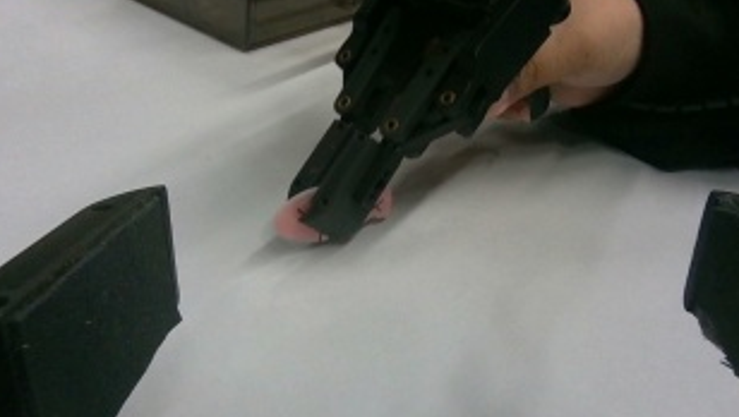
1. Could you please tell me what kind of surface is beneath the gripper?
A plain, pale white surface
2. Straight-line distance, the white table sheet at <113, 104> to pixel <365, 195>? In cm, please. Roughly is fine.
16 centimeters
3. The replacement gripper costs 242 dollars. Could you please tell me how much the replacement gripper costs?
242 dollars
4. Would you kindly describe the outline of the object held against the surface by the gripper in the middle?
It looks rounded, roughly like an oval, though the gripper hides part of it.
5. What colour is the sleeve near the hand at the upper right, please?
Black
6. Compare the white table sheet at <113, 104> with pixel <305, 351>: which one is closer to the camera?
Pixel <305, 351>
